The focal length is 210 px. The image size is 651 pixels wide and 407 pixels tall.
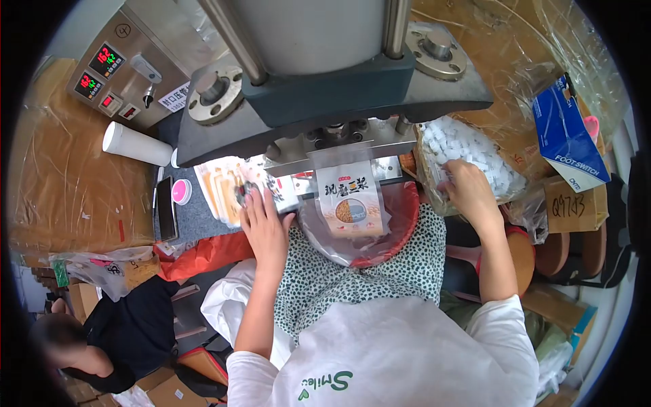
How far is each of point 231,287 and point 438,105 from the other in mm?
660

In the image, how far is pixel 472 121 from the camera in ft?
0.78

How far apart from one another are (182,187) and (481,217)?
1.842 feet

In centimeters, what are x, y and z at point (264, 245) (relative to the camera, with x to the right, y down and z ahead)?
(-10.8, 7.1, 34.4)

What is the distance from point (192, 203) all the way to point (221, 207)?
0.315ft

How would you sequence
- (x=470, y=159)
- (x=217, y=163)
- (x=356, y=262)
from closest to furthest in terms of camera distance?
(x=470, y=159)
(x=217, y=163)
(x=356, y=262)

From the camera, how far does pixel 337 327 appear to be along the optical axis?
264mm

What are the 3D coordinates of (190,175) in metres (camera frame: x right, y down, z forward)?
(-0.322, -0.069, 0.415)

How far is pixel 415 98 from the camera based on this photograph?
11.1cm

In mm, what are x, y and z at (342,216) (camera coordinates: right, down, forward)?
(25, 20, 338)

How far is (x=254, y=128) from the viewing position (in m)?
0.12

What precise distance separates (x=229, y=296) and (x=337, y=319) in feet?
1.41

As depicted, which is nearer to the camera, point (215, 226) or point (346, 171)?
point (346, 171)

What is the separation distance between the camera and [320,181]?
0.34m

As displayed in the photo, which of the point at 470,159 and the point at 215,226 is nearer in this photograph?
the point at 470,159

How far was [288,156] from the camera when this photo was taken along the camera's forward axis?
0.25m

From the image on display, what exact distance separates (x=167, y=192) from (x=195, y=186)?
4.01 inches

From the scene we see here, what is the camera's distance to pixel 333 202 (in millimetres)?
331

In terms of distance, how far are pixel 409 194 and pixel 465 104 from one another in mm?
466

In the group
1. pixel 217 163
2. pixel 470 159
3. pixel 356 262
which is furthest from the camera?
pixel 356 262

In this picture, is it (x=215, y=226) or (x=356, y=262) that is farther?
(x=356, y=262)

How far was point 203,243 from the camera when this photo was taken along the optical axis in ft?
1.91

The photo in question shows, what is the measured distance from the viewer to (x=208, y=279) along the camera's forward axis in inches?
39.97
